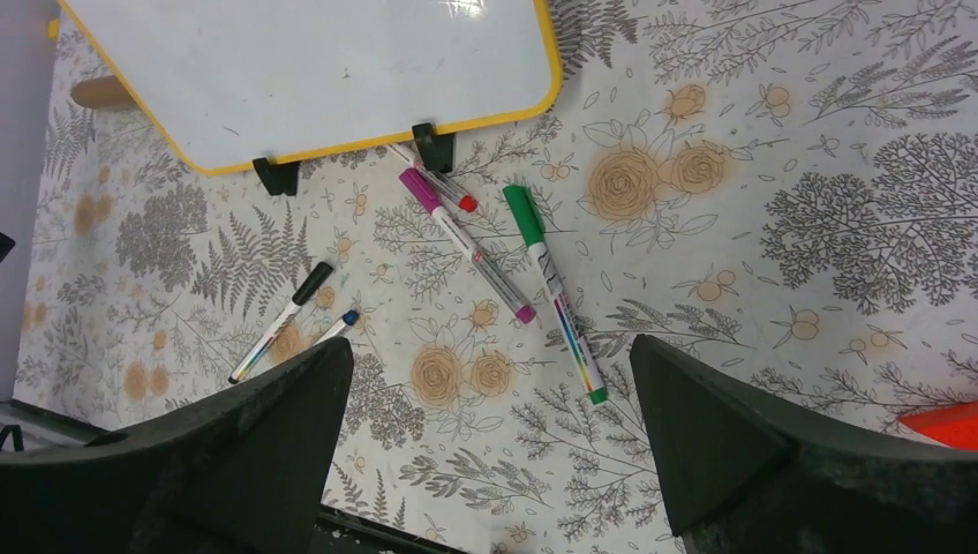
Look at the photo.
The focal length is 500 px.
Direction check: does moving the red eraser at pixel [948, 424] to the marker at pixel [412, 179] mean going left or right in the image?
Left.
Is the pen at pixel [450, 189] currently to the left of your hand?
Yep.
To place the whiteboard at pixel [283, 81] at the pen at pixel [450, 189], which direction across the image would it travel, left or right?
Right.
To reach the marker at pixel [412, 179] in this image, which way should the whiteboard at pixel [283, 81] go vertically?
Down.
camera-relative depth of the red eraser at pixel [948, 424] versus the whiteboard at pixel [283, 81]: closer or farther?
Closer.
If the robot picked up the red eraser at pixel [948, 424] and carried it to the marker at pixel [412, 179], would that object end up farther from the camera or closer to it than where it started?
Farther.
